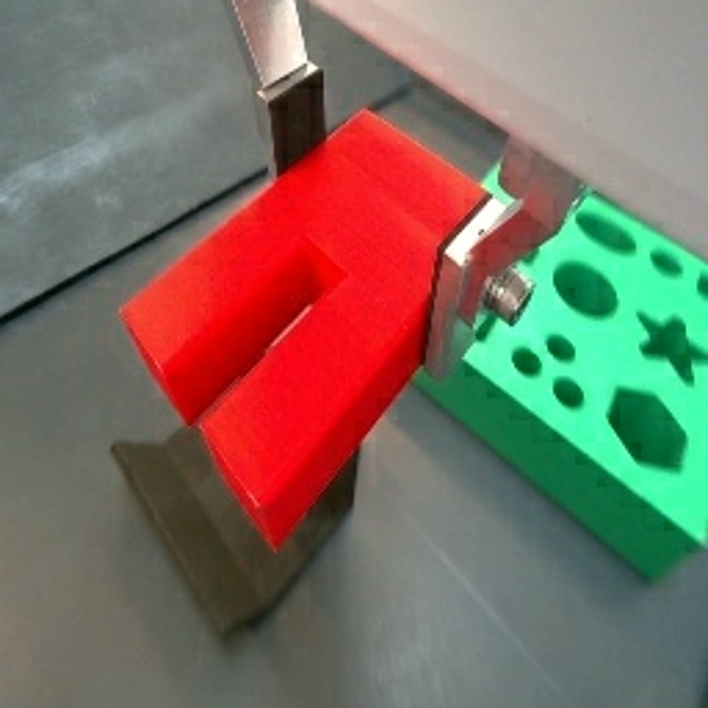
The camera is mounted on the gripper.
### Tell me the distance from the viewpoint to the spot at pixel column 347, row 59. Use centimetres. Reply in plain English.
From the lens, the spot at pixel column 347, row 59 is about 56.2 centimetres away.

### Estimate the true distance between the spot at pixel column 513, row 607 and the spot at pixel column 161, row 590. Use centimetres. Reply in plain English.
The spot at pixel column 513, row 607 and the spot at pixel column 161, row 590 sit about 22.2 centimetres from each other.

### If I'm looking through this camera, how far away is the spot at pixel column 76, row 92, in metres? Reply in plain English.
The distance from the camera to the spot at pixel column 76, row 92 is 0.395 metres.

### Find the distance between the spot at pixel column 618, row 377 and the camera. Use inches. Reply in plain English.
In camera coordinates, the spot at pixel column 618, row 377 has a depth of 12.2 inches.

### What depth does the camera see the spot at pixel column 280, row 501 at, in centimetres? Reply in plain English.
From the lens, the spot at pixel column 280, row 501 is about 10.2 centimetres away.

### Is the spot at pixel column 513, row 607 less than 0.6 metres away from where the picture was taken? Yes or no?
yes

